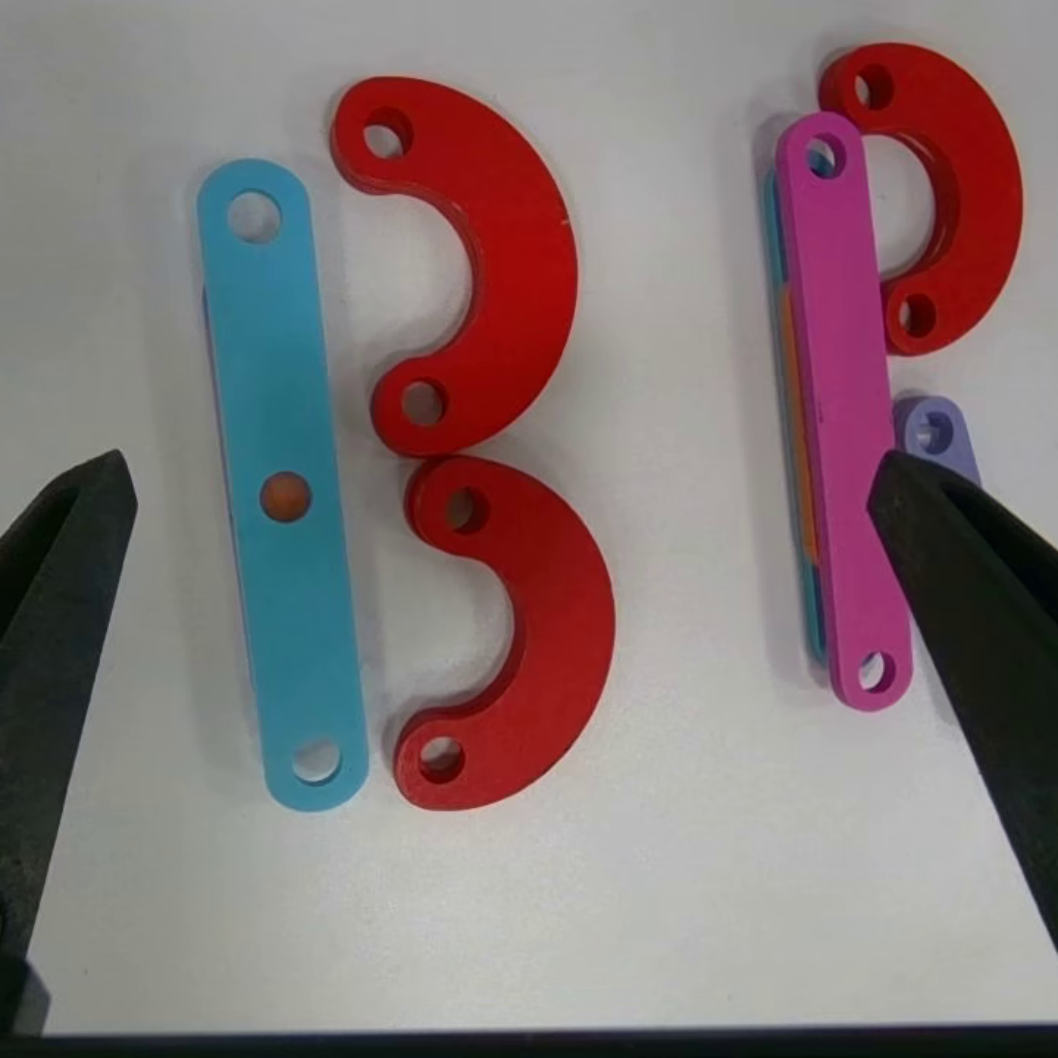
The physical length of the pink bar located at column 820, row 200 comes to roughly 13.0 centimeters.
